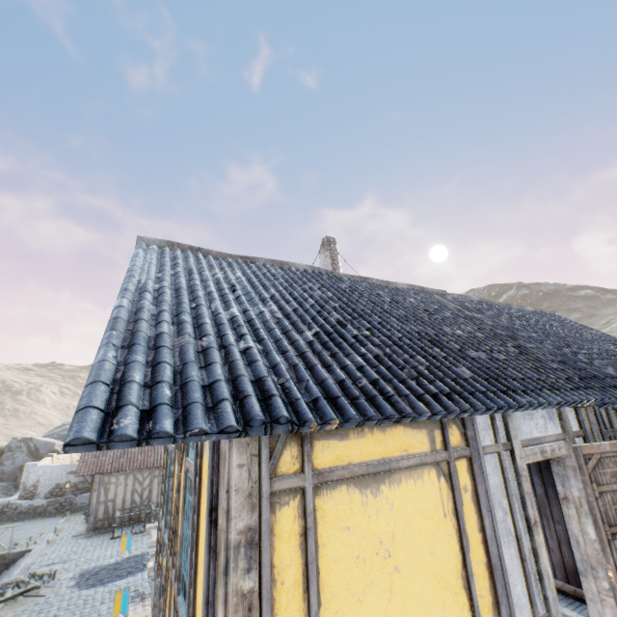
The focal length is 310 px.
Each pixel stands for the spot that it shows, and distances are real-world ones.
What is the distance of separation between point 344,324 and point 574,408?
407cm

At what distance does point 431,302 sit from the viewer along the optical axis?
7309 millimetres

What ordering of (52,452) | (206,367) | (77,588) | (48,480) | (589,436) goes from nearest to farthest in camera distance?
(206,367) → (589,436) → (77,588) → (48,480) → (52,452)

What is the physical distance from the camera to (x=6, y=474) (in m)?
26.5

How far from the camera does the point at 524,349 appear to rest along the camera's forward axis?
5.42 metres

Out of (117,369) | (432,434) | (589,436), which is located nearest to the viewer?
(117,369)

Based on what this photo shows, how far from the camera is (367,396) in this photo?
2684 millimetres

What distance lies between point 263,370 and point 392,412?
110cm

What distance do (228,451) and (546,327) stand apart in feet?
29.7

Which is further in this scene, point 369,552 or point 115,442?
point 369,552

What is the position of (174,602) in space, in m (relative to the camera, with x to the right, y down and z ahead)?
(-1.60, 3.51, 3.69)

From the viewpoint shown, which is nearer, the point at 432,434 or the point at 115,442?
the point at 115,442

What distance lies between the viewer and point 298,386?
102 inches

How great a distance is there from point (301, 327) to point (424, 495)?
2177mm

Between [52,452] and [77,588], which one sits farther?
[52,452]

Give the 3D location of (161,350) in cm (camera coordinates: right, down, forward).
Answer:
(-117, 33, 246)

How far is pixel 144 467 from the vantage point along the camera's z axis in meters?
18.7

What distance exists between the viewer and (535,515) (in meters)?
3.73

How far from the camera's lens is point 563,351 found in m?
6.02

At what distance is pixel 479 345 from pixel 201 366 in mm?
4401

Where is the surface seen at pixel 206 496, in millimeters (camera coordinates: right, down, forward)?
(-858, 1582, 2604)

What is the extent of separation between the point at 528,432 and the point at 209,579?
167 inches

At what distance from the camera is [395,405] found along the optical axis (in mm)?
2652
